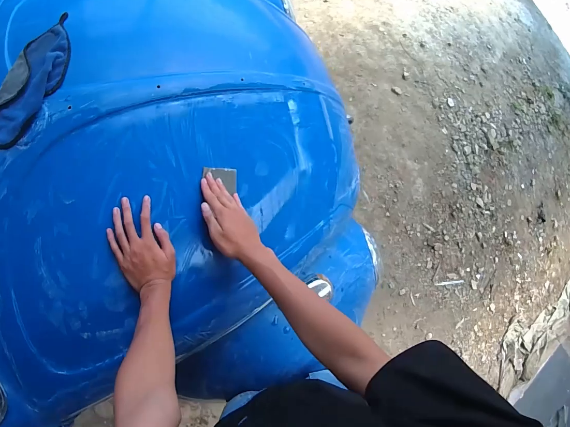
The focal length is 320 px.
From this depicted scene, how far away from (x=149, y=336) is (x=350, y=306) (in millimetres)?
601

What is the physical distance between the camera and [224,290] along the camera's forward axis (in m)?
0.585

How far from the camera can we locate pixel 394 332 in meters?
1.518

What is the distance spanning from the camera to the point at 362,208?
5.181ft

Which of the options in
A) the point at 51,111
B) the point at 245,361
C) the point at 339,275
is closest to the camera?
the point at 51,111

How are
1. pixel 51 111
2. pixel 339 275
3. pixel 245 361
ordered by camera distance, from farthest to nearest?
pixel 339 275 → pixel 245 361 → pixel 51 111

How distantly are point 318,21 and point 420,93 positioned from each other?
0.754 m

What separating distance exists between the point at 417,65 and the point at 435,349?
190.8 cm

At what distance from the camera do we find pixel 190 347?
22.09 inches

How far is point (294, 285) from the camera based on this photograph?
46.0cm

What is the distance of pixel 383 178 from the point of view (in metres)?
1.621

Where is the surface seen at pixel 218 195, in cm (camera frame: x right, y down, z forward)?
(-11.8, -3.2, 56.2)

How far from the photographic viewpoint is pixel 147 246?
19.27 inches

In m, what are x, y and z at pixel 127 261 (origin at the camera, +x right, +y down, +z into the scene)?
(-0.264, 0.078, 0.479)

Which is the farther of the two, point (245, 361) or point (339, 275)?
point (339, 275)

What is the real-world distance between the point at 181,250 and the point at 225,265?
0.092 m

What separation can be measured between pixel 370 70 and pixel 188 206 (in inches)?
60.18

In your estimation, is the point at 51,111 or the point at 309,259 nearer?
the point at 51,111

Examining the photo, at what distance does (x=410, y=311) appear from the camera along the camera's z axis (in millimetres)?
1551

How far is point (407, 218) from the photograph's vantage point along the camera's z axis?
1.623 m

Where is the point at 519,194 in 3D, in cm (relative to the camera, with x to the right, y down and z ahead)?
(162.8, -14.2, 177.9)

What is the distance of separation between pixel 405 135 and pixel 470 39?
1.171 metres
